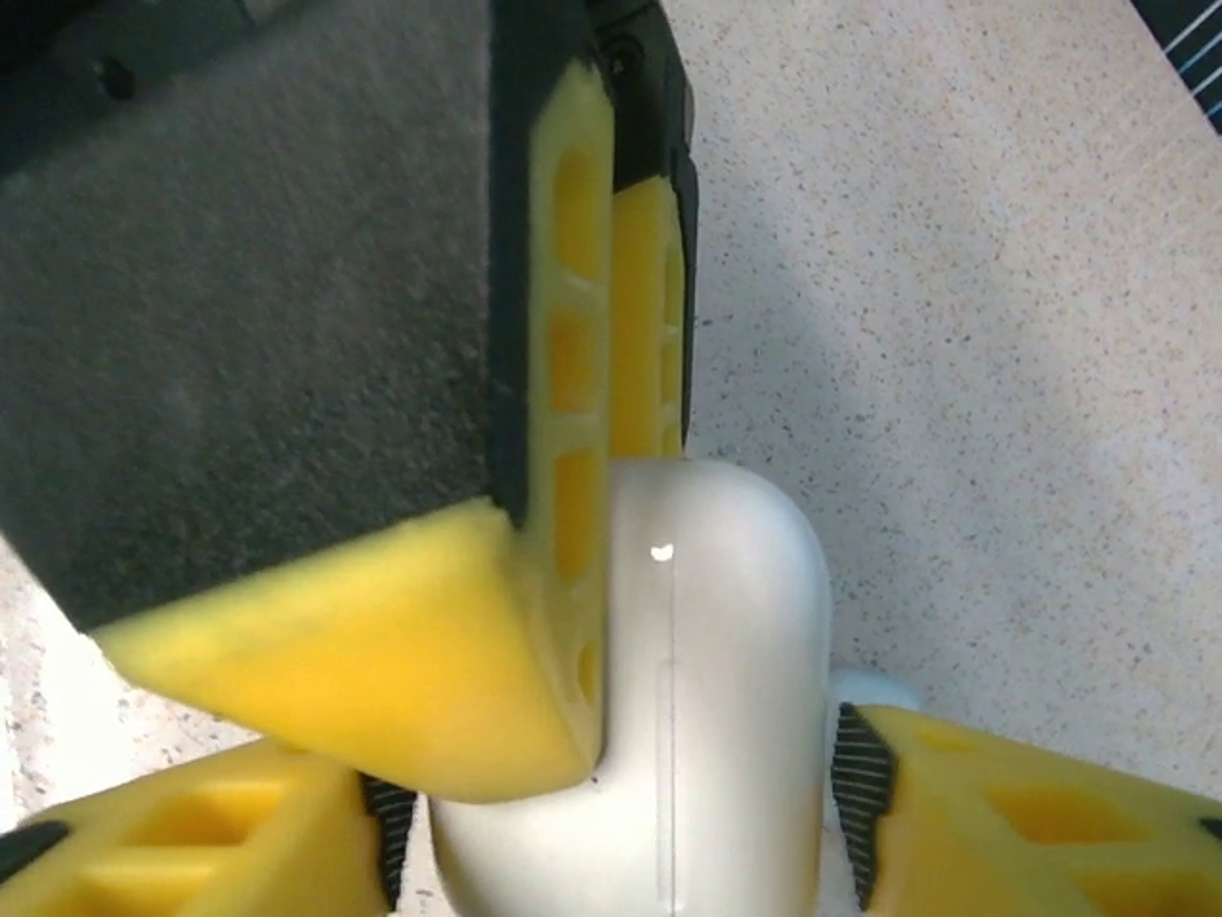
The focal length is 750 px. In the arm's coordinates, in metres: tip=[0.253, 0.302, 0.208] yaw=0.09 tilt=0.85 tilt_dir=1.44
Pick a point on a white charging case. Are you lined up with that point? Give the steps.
White charging case: pixel (716, 631)
Where the gripper would land, going straight down: (624, 743)
Gap right in the image ≈ 0.004 m
Gap up in the image ≈ 0.011 m
Image right, in the arm's axes = (cos(yaw), sin(yaw)) = (cos(0.09), sin(0.09)) = (0.996, 0.090)
Image up, in the arm's axes = (-sin(yaw), cos(yaw)) = (-0.090, 0.996)
Move = gap right × image right + gap up × image up = 0.004 × (0.996, 0.090) + 0.011 × (-0.090, 0.996) = (0.003, 0.011) m
Goal = tip + move = (0.253, 0.302) + (0.003, 0.011) = (0.256, 0.313) m
Length of the move = √(0.003² + 0.011²) = 0.011 m
Lined up (within 0.02 m)? 0.011 < 0.02, so yes
